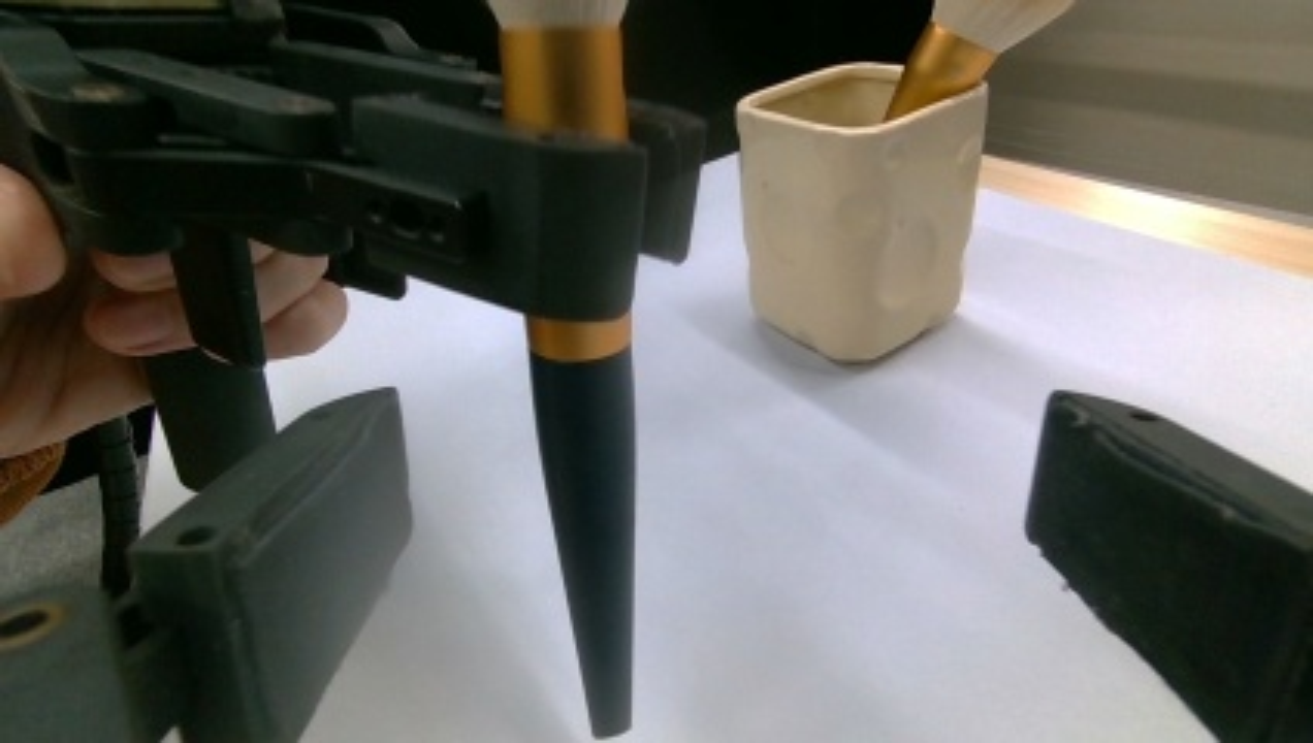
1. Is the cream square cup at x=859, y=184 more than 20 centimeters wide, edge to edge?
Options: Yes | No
No
